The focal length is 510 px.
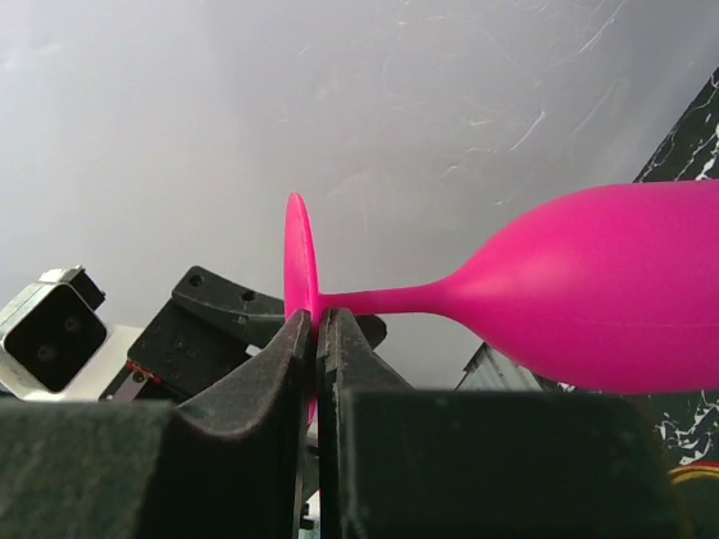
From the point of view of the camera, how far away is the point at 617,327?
0.15 m

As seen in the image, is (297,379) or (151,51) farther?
(151,51)

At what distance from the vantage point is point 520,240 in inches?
6.69

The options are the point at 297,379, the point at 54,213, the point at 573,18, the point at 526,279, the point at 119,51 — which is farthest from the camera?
the point at 54,213

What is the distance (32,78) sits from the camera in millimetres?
515

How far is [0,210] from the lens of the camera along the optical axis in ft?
1.91

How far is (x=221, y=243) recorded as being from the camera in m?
0.64

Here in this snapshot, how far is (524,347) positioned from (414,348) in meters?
0.61

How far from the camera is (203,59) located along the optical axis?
526 millimetres

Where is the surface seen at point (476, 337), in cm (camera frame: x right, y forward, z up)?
(17.7, 77.5, -10.3)

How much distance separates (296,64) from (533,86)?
27.5 centimetres

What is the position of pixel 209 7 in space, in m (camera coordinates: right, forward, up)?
(-0.153, 0.502, 0.268)

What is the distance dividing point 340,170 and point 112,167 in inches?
10.48

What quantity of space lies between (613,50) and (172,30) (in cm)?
48.9

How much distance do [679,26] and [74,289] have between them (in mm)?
666

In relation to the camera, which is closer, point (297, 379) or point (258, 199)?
point (297, 379)

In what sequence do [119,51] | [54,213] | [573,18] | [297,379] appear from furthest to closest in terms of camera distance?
[54,213] → [573,18] → [119,51] → [297,379]

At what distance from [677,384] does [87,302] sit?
255 millimetres

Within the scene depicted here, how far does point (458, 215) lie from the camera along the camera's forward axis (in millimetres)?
660

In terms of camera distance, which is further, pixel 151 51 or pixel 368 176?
pixel 368 176

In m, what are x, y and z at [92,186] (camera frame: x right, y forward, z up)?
(-0.314, 0.581, 0.098)

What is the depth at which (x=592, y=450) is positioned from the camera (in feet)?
0.11

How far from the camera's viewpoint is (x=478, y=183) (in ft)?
2.10
